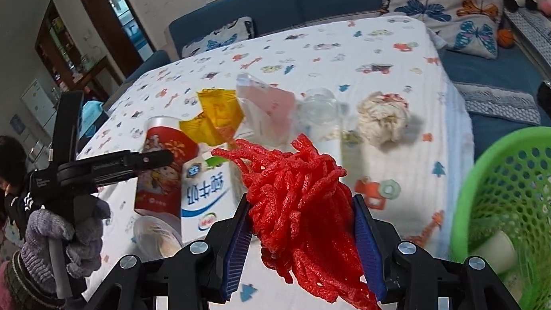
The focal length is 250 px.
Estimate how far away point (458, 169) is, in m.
0.20
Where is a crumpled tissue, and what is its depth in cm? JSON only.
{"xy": [384, 118], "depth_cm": 22.1}
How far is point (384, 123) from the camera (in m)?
0.22
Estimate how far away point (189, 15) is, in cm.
144.9
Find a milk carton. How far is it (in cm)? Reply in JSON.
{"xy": [206, 195], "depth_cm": 22.3}
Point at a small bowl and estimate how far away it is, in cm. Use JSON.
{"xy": [156, 239], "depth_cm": 21.3}
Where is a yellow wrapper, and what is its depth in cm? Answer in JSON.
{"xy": [216, 120], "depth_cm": 27.7}
